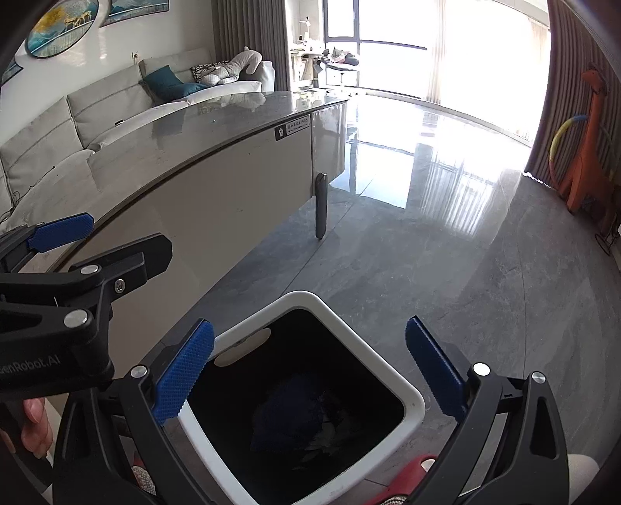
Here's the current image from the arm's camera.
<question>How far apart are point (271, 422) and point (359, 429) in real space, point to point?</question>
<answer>It's about 16 centimetres.</answer>
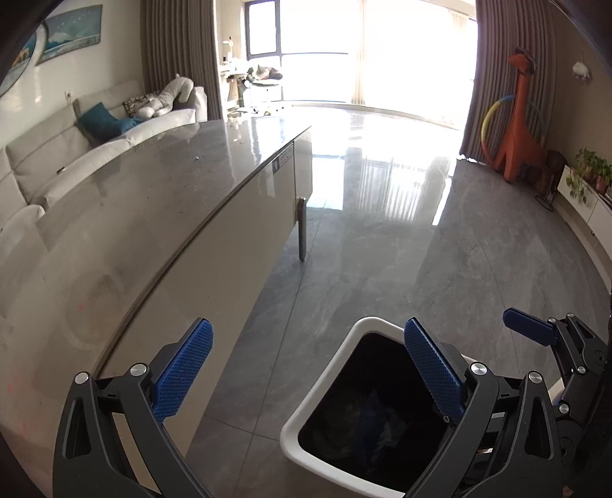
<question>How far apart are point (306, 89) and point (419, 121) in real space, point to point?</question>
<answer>It's about 187 centimetres.</answer>
